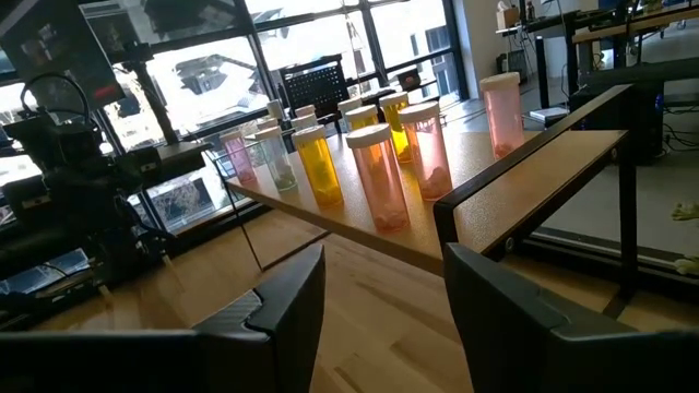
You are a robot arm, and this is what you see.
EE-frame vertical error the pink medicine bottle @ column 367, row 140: up: 16 mm
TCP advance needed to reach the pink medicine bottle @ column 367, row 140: 98 mm
